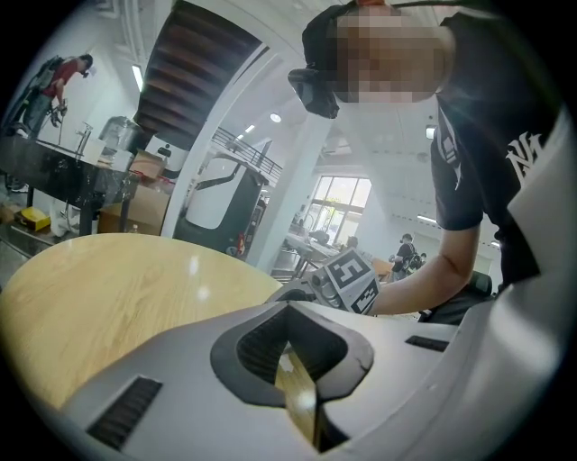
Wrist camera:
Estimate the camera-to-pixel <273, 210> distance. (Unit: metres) 1.31
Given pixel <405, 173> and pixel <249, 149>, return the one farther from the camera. pixel <249, 149>
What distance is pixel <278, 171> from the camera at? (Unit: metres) 7.21
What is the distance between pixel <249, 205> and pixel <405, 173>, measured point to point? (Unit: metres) 3.15
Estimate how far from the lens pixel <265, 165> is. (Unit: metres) 6.74
